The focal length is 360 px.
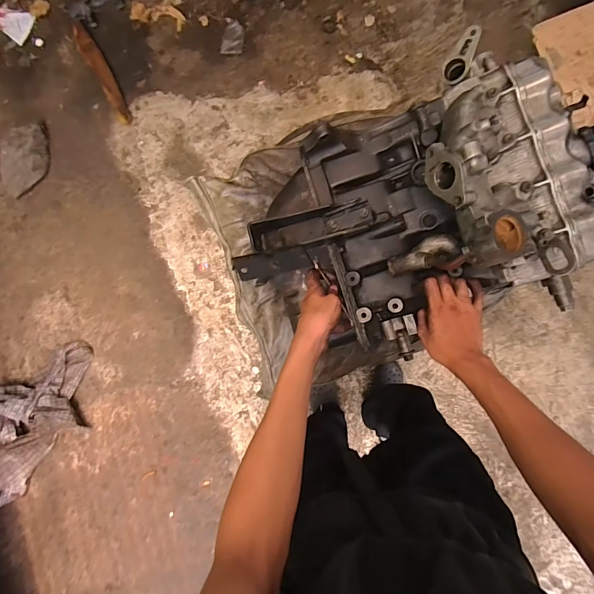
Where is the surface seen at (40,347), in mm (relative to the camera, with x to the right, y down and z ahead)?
(-884, 174, 1231)

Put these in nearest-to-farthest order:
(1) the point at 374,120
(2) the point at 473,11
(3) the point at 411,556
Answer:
(3) the point at 411,556
(1) the point at 374,120
(2) the point at 473,11

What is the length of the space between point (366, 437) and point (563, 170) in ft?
3.278

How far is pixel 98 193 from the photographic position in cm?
129.7

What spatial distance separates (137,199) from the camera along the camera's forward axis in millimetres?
1279

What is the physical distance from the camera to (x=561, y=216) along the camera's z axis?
0.496 meters

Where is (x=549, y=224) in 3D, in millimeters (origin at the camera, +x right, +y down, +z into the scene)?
(355, -102, 503)

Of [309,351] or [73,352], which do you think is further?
[73,352]

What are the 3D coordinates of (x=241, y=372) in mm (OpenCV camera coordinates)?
(-196, 269, 1275)

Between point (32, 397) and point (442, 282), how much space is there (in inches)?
50.05

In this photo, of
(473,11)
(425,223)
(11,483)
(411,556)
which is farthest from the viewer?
(473,11)

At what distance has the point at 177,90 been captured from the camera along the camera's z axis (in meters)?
1.314

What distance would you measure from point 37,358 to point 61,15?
48.94 inches

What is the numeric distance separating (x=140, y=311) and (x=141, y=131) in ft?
2.177

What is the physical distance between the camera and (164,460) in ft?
3.972

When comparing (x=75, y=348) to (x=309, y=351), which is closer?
(x=309, y=351)

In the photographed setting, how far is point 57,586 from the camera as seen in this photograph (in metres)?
1.168

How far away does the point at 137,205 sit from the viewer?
127.3cm

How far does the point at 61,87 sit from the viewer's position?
1.321 metres

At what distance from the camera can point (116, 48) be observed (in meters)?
1.303

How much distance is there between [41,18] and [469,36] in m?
1.572

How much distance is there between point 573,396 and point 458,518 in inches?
46.98

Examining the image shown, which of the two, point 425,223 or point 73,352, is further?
point 73,352
